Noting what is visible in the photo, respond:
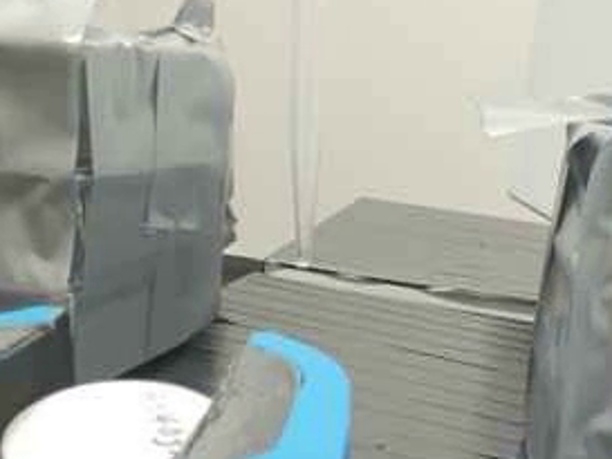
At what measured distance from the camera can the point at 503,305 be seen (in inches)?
19.42

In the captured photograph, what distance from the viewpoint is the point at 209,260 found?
395mm

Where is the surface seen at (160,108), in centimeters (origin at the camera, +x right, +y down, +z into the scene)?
(-4.9, -4.1, 34.8)

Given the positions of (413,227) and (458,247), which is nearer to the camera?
(458,247)

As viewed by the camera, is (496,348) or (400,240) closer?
(496,348)

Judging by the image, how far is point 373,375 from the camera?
1.245 ft

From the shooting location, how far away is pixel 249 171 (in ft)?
4.572

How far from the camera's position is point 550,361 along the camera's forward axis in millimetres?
273

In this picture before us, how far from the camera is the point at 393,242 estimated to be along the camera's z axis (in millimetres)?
622

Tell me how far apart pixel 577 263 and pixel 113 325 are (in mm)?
165

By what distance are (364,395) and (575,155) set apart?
0.432 feet

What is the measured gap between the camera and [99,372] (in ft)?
1.099

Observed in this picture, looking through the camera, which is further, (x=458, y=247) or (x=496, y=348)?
(x=458, y=247)

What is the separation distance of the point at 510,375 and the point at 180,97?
0.553ft

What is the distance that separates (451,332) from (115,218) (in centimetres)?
17.7

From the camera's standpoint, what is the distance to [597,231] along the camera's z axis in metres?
0.237

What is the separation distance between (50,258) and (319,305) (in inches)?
6.70

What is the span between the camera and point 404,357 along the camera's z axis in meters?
0.403

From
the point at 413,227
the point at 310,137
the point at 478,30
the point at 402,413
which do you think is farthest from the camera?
the point at 478,30

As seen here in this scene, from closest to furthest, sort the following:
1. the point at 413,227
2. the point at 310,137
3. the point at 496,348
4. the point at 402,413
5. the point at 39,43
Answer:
the point at 310,137, the point at 39,43, the point at 402,413, the point at 496,348, the point at 413,227

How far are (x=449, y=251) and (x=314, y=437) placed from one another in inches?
20.16

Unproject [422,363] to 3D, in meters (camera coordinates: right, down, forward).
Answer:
(0.047, 0.055, 0.395)

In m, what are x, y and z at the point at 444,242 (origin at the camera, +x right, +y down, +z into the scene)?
(0.091, 0.009, 0.635)
